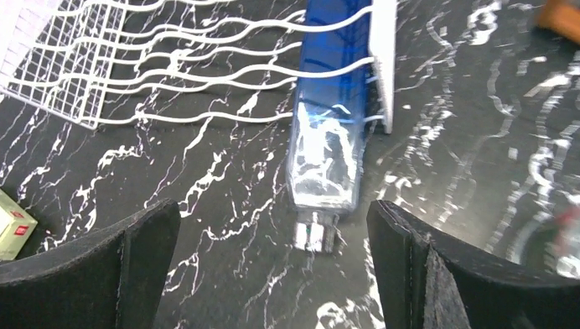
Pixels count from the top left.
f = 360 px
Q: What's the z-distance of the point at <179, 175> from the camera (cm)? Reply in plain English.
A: About 41.1 cm.
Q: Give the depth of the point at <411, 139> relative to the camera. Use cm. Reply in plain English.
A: I'd estimate 34.7 cm.
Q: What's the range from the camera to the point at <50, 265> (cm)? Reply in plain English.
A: I'd estimate 7.8 cm.
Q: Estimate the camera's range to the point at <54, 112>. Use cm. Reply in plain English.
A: About 41.1 cm.
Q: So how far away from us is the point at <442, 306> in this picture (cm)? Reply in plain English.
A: About 8.0 cm from the camera.
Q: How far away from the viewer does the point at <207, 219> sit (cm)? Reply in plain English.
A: Close to 38.6 cm.
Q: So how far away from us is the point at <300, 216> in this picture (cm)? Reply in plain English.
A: Depth: 30.2 cm.
